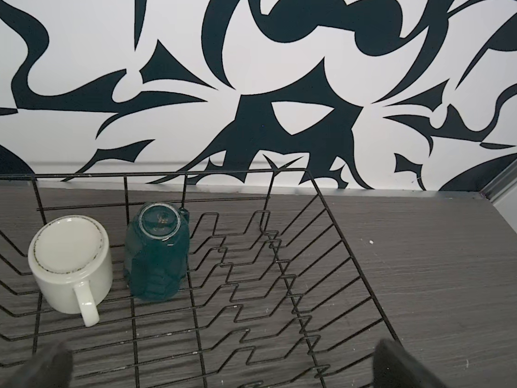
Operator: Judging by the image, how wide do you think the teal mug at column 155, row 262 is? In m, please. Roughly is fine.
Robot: 0.07 m
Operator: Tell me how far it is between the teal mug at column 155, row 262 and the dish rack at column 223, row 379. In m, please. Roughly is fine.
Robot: 0.17 m
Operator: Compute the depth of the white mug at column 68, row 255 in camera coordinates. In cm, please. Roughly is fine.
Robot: 34 cm
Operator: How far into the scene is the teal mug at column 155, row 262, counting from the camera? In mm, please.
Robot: 347 mm
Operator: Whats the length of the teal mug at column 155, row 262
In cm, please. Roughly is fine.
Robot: 12 cm
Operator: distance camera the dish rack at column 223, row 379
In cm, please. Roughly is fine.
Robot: 39 cm
